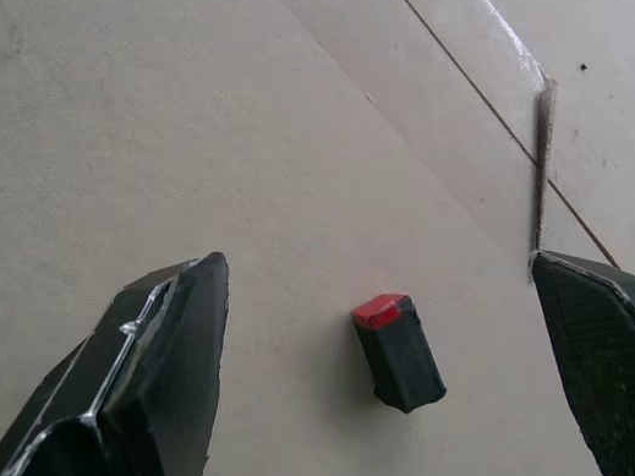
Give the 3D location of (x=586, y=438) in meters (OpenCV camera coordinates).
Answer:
(0.044, 0.033, 0.079)

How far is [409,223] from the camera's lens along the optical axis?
0.156m

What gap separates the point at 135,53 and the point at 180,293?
9.0cm

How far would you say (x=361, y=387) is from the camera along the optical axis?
5.82 inches

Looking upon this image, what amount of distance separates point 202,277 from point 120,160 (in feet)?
0.214

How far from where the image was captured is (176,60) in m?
0.138

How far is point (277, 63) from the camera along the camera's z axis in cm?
14.6

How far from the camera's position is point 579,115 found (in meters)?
0.174

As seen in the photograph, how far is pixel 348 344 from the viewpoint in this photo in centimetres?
14.8

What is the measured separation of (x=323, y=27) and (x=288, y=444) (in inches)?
5.02

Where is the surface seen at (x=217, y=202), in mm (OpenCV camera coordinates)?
(-29, -10, 139)

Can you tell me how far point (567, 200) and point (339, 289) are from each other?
0.302ft

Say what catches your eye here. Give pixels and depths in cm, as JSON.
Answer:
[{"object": "red marker", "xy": [398, 348], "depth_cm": 14.0}]

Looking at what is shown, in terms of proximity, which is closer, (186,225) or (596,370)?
(596,370)

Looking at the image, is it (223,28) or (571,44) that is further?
(571,44)

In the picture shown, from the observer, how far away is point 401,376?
140mm

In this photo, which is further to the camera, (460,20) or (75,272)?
(460,20)

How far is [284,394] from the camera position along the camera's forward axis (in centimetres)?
14.1
